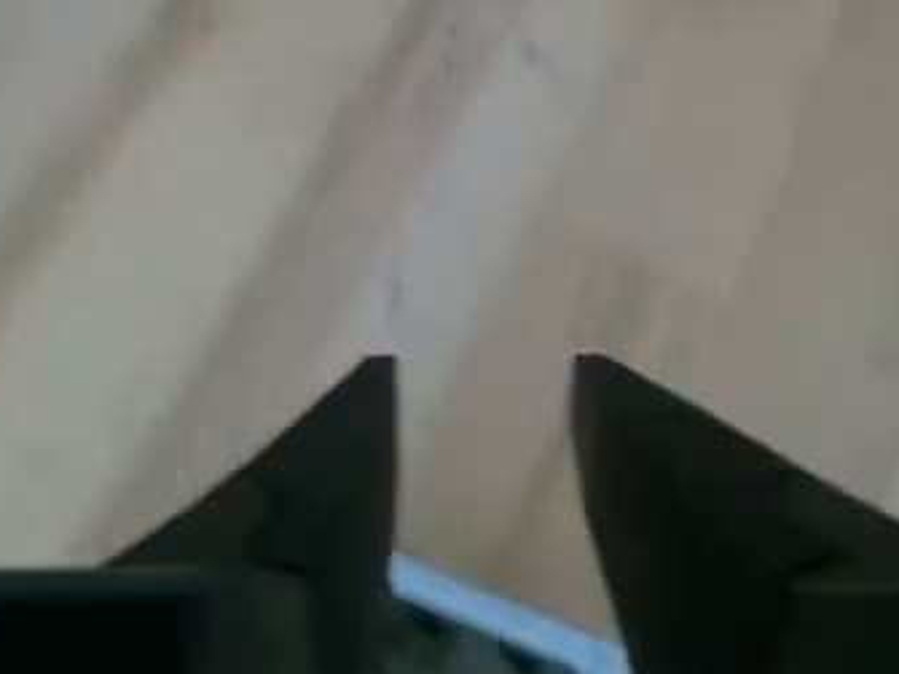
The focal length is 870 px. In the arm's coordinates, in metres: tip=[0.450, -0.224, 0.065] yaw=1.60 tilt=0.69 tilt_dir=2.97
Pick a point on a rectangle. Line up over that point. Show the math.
Rectangle: at (460, 640)
Where the gripper would land: (400, 433)
Offset right in the image ≈ 0.008 m
Offset up in the image ≈ -0.035 m
Image right, in the arm's axes = (cos(yaw), sin(yaw)) = (cos(1.60), sin(1.60)) = (-0.029, 1.000)
Image up, in the arm's axes = (-sin(yaw), cos(yaw)) = (-1.000, -0.029)
Move = offset right * image right + offset up * image up = 0.008 * (-0.029, 1.000) + (-0.035) * (-1.000, -0.029) = (0.035, 0.009) m
Goal = tip + move = (0.450, -0.224) + (0.035, 0.009) = (0.485, -0.215) m
Length of the move = sqrt(0.035^2 + 0.009^2) = 0.036 m
Lined up already (within 0.02 m)? 0.036 >= 0.02, so no
